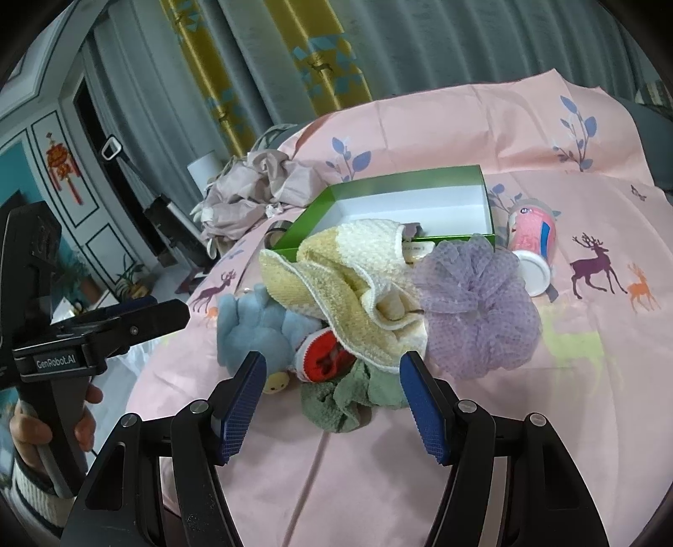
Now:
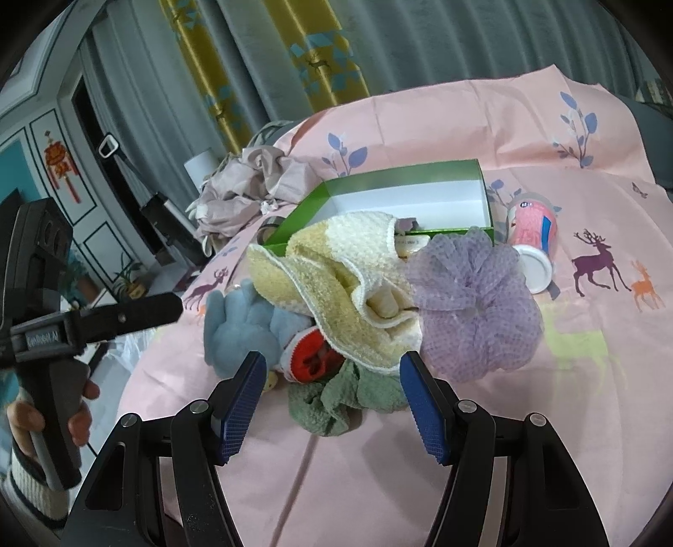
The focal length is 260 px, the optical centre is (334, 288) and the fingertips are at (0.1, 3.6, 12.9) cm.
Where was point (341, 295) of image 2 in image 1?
[352, 298]
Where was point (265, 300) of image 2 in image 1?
[278, 303]
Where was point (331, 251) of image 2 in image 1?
[341, 257]
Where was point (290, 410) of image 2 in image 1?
[303, 409]
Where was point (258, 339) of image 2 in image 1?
[271, 341]
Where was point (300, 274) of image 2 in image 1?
[314, 279]
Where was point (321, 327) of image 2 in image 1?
[334, 329]
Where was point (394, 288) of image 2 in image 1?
[401, 292]
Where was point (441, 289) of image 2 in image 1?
[446, 293]
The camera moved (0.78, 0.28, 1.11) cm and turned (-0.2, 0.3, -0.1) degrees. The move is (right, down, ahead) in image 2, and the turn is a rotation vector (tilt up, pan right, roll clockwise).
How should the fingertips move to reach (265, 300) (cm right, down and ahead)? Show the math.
Same point in image 1: (278, 303)
Lens distortion: small
Corrected for the turn = (278, 303) rotated by (0.2, -0.3, 0.1) degrees = (277, 302)
Disparity in x = 277 − 265 = 12 px
Pixels from centre = 277 − 334 = -57 px
Depth = (focal length × move right − pixels from centre × move ahead) / disparity = (260 × 0.78 − (-57) × 1.11) / 12 = (202.8 − (-63.27)) / 12 = 266.07 / 12 = 22.2 cm
Right of the camera = (x − centre x) × depth / focal length = (265 − 334) × 22.2 / 260 = -5.9 cm
Down from the camera = (y − centre y) × depth / focal length = (300 − 288) × 22.2 / 260 = 1.0 cm
Offset = (right, down, depth) − fingertips = (-5.9, 1.0, 22.2) − (0.1, 3.6, 12.9) = (-6.0, -2.6, 9.3) cm
Is that point where the fingertips would close? no
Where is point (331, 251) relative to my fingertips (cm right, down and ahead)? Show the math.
Same point in image 1: (341, 257)
Lens distortion: small
Corrected for the turn = (341, 257) rotated by (0.2, -0.3, 0.1) degrees = (340, 256)
Disparity in x = 340 − 331 = 9 px, too small to triangulate
Estimated depth ≈ 21.5 cm
Right of the camera = (x − centre x) × depth / focal length = (331 − 334) × 21.5 / 260 = -0.2 cm
Down from the camera = (y − centre y) × depth / focal length = (251 − 288) × 21.5 / 260 = -3.1 cm
Offset = (right, down, depth) − fingertips = (-0.2, -3.1, 21.5) − (0.1, 3.6, 12.9) = (-0.3, -6.7, 8.6) cm
Is that point where the fingertips would close? no
